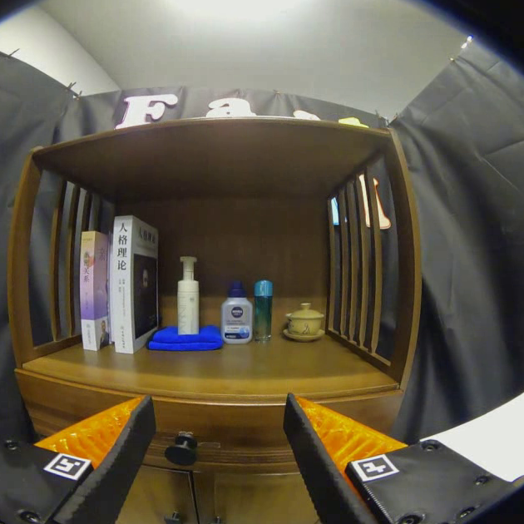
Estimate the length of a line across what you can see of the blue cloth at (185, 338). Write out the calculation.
Real size: about 13.0 cm
Edge pixels: (151, 339), (222, 337)
Apparent size = sqrt((222 - 151)^2 + (339 - 337)^2) = 71 px
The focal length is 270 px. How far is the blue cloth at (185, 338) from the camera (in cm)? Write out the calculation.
Distance = focal length * real size / apparent size = 270 * 13.0 / 71 = 49.4 cm
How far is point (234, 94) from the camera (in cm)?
107.4
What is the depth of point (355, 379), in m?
0.32
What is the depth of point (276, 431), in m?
0.28
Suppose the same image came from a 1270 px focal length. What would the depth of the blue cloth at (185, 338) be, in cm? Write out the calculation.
Distance = focal length * real size / apparent size = 1270 * 13.0 / 71 = 232.5 cm
